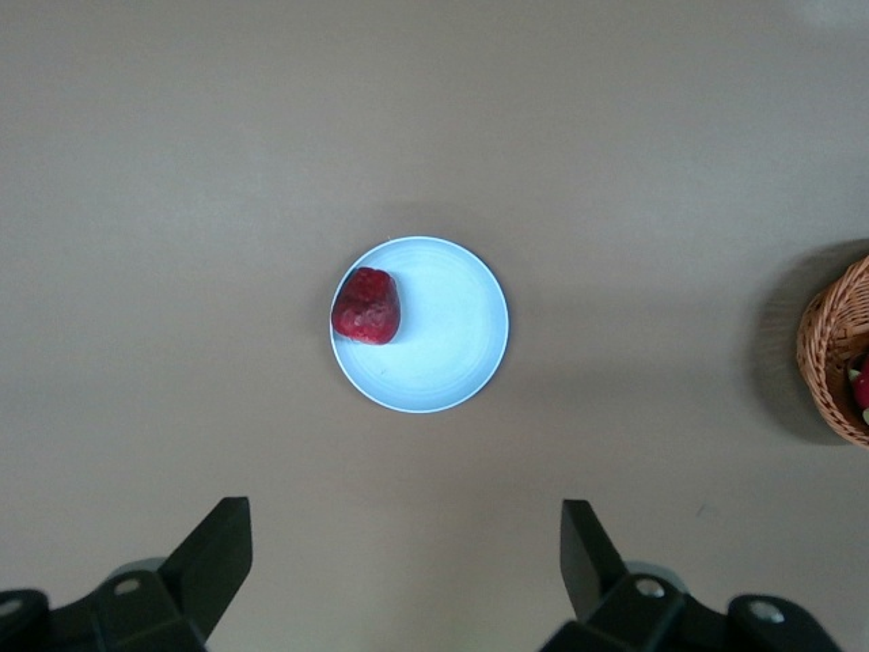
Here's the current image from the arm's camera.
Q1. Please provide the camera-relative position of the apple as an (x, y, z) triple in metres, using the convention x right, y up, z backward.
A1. (-0.071, 0.024, -0.517)

